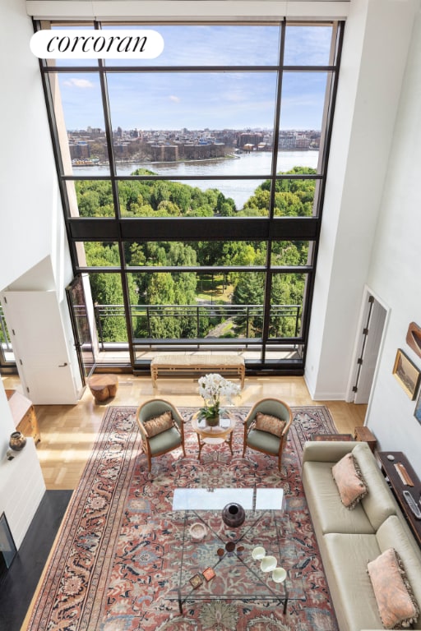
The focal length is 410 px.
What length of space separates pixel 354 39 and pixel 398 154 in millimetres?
1634

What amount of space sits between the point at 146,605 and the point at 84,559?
0.91 metres

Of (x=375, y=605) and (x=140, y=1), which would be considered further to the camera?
(x=140, y=1)

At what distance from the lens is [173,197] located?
21.9 feet

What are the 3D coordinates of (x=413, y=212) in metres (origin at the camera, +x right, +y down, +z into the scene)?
(2.43, -1.23, 4.88)

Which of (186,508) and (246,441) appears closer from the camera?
(186,508)

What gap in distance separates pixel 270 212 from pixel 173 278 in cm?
201

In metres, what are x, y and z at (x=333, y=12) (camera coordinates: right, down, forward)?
(1.66, -4.08, 5.50)

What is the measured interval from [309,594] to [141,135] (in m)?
6.38

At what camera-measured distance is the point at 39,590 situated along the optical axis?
14.0 ft

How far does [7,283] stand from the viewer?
480 centimetres

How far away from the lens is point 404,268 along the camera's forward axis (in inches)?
199

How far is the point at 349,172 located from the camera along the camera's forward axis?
5734 mm

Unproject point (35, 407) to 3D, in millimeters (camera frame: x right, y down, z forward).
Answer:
(-3004, 1576, 7016)

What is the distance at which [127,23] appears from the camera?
5754 mm

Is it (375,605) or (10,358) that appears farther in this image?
(10,358)

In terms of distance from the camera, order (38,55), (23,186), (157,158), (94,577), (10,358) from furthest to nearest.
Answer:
(10,358) → (157,158) → (23,186) → (94,577) → (38,55)

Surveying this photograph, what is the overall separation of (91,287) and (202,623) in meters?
5.41

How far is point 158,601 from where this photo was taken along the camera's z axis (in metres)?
4.15

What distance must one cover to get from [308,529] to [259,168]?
17.0 ft

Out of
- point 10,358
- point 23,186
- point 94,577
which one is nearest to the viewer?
point 94,577

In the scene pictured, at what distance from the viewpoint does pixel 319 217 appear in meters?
6.77

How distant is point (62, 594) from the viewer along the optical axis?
422 centimetres
